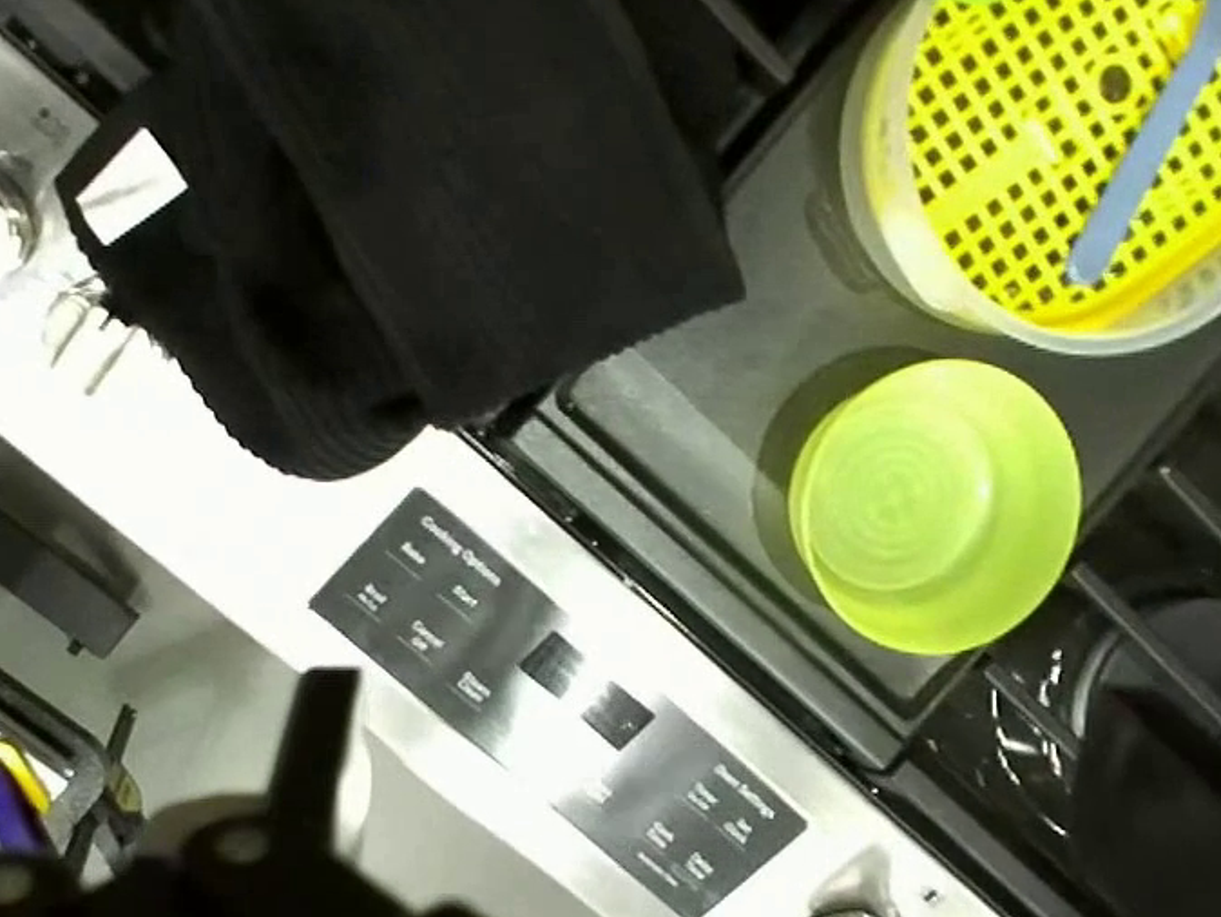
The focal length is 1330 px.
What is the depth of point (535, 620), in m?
0.591
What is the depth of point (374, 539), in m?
0.576
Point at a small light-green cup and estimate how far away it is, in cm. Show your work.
Location: (935, 508)
Edges: (815, 585), (1066, 429)
Size in pixels = √((1066 - 815)² + (585 - 429)²) = 296 px
True size ≈ 12.2 cm
Depth = focal length × true size / size in pixels = 1330 × 12.2 / 296 = 54.8 cm
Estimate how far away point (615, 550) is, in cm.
58.5
